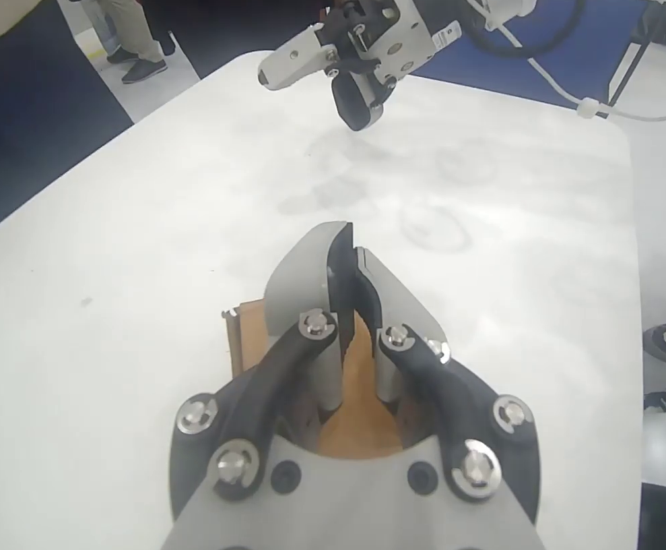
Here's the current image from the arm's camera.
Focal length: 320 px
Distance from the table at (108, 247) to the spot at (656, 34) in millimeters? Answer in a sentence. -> The Euclidean distance from the spot at (656, 34) to the table at (108, 247) measures 3388 mm.
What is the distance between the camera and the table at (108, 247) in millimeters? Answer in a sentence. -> The range from the camera to the table at (108, 247) is 317 mm.
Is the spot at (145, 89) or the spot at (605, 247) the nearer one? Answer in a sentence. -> Measured from the camera, the closer of the spot at (145, 89) and the spot at (605, 247) is the spot at (605, 247).
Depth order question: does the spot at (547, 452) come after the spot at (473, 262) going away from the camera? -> no
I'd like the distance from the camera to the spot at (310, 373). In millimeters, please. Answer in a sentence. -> The camera sees the spot at (310, 373) at a depth of 84 mm.
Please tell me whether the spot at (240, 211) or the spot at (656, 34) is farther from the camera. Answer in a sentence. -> Given the spot at (240, 211) and the spot at (656, 34), the farther one from the lens is the spot at (656, 34).
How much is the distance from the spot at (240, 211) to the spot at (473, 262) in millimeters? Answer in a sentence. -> As the crow flies, the spot at (240, 211) to the spot at (473, 262) is 229 mm.
